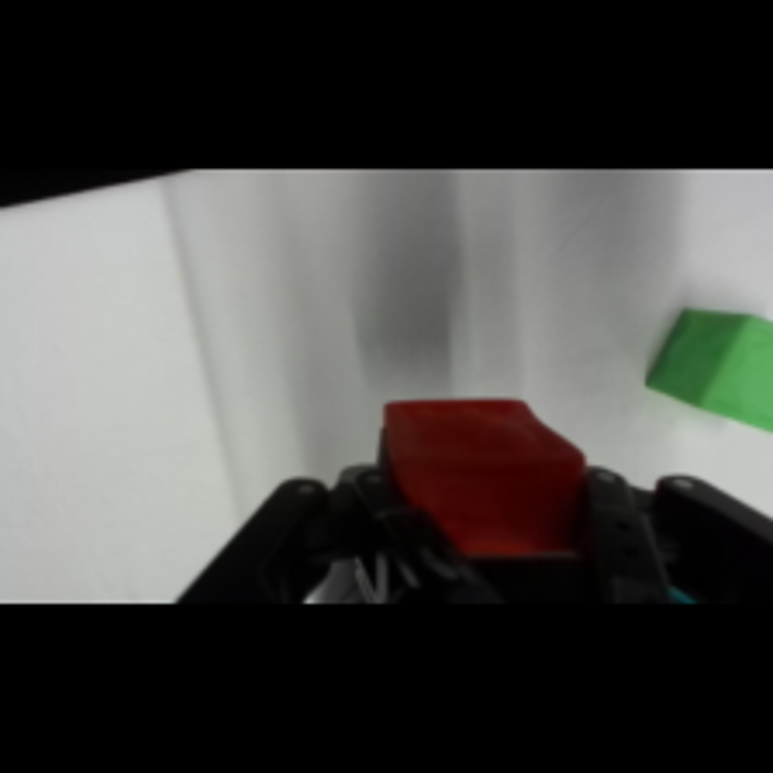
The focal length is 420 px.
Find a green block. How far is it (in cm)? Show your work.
Pixel: (719, 364)
Opposite edges: (709, 407), (737, 315)
Size in pixels = sqrt((737 - 709)^2 + (407 - 315)^2) = 96 px
Real size ≈ 5.2 cm
Depth = focal length * real size / size in pixels = 420 * 5.2 / 96 = 22.8 cm
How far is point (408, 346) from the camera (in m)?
0.28
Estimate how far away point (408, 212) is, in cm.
25.9
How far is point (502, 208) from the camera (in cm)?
25.7
